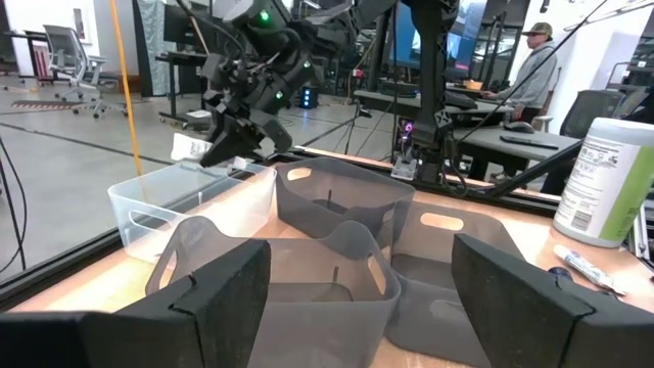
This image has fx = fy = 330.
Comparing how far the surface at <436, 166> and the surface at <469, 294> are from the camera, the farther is the surface at <436, 166>.
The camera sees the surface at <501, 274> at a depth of 0.08 m.
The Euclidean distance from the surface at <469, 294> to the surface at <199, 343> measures 0.07 m.
